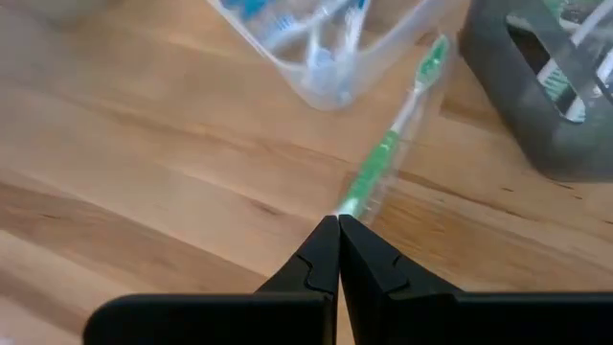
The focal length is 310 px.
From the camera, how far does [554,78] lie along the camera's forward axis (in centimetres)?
16.7

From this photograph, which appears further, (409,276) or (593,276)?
(593,276)

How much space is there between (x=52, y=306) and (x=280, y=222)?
0.578 ft

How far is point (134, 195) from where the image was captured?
223mm

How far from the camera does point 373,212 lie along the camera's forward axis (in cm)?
19.7

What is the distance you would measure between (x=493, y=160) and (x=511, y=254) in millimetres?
56

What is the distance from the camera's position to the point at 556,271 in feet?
0.580

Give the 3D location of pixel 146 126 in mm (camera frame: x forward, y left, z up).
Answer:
(230, 123, 34)

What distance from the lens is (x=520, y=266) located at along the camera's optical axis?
0.180 metres

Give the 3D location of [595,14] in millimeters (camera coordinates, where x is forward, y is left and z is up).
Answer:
(164, -149, 83)

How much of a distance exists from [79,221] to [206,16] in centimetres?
17.9

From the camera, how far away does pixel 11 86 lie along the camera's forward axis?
25.3 cm

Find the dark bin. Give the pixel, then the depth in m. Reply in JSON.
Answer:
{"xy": [547, 105], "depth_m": 0.152}

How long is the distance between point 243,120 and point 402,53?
11.7 centimetres

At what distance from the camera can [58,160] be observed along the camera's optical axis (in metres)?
0.237

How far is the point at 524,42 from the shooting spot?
18.8 centimetres

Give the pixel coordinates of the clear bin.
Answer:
(316, 58)

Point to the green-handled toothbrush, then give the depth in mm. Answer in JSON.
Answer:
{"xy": [384, 163], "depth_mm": 199}

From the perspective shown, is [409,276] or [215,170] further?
[215,170]
